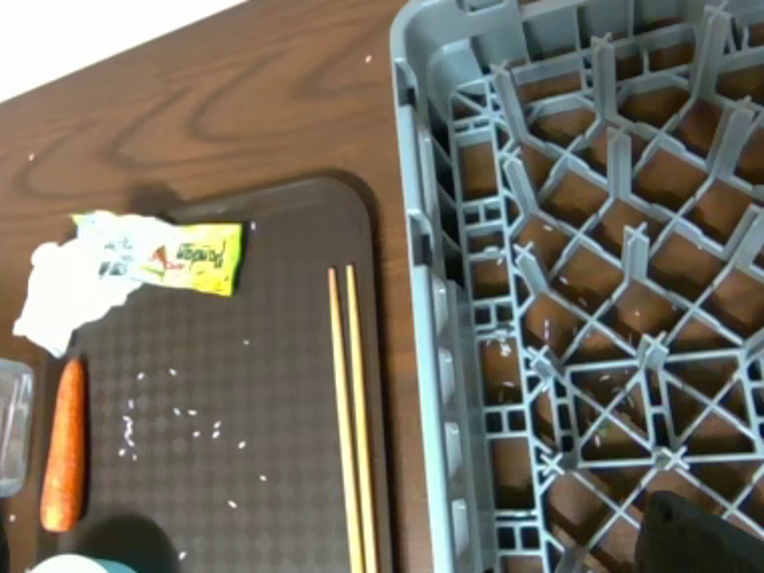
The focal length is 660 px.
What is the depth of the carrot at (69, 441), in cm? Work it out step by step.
Real size ≈ 13.5 cm
Edge pixels: (58, 532), (79, 360)
Size in pixels = sqrt((79 - 58)^2 + (532 - 360)^2) = 173 px
Depth = focal length * real size / size in pixels = 660 * 13.5 / 173 = 51.5 cm
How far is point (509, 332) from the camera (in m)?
0.400
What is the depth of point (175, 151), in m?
0.561
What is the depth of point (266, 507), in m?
0.456
